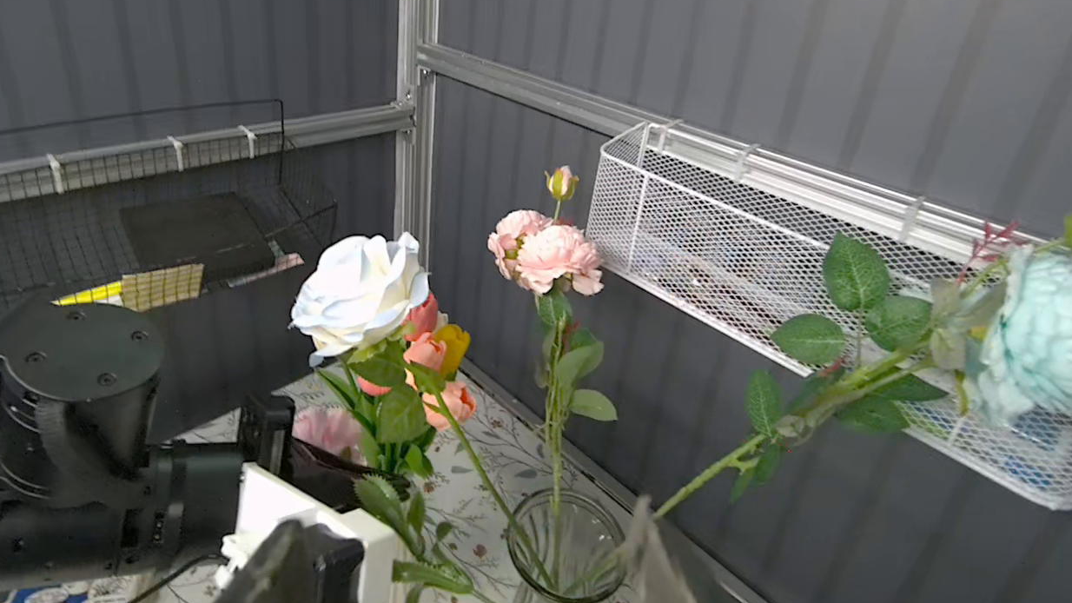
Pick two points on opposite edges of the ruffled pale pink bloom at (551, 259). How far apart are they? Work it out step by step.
Physical span ≈ 7.3 cm
Edges: (517, 259), (600, 259)
Apparent span = 600 - 517 = 83 px
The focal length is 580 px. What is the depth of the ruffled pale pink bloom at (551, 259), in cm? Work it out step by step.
Distance from the camera = focal length · physical span / apparent span = 580 · 7.3 / 83 = 51.0 cm
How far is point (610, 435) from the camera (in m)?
0.82
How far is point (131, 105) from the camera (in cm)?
67.6
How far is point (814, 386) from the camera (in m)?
0.37
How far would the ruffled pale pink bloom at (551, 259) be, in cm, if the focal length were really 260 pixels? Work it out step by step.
Distance from the camera = focal length · physical span / apparent span = 260 · 7.3 / 83 = 22.9 cm
